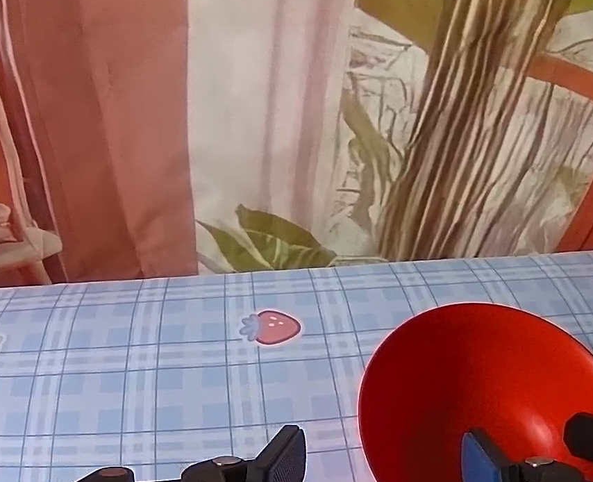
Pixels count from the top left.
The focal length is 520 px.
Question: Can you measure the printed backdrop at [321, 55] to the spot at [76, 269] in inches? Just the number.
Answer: 9.5

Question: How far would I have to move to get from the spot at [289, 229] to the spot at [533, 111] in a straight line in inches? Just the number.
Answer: 7.2

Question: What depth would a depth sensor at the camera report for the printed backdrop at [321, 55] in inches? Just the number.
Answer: 11.0

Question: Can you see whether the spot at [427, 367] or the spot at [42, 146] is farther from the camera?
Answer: spot at [42, 146]

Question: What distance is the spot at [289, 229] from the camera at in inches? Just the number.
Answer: 14.4

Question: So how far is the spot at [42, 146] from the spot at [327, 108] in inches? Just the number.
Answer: 7.2

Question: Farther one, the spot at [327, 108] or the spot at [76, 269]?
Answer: spot at [76, 269]

